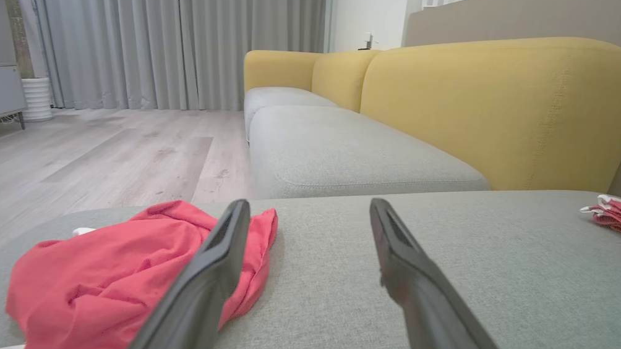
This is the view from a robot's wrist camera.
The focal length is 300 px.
depth reading for the point at x=213, y=34	331cm
depth reading for the point at x=474, y=61	89cm
depth reading for the point at x=67, y=49	302cm
depth reading for the point at x=140, y=181	145cm
depth reading for the point at x=85, y=221	40cm
